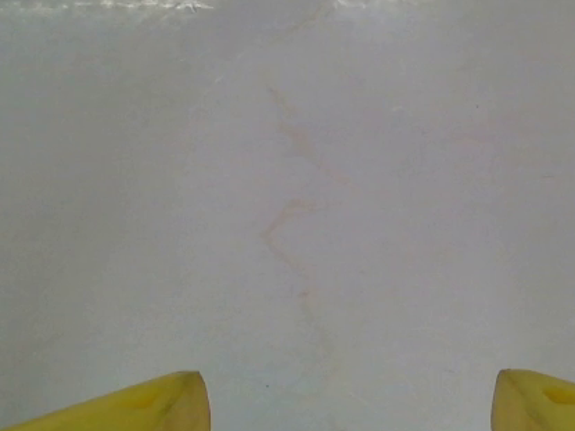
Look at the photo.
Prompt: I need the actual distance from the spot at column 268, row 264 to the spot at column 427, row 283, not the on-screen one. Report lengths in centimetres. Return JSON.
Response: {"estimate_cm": 4.4}

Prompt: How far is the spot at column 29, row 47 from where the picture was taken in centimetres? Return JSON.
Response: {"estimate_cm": 13.9}

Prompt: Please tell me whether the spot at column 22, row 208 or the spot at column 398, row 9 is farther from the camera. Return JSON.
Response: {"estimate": "spot at column 398, row 9"}

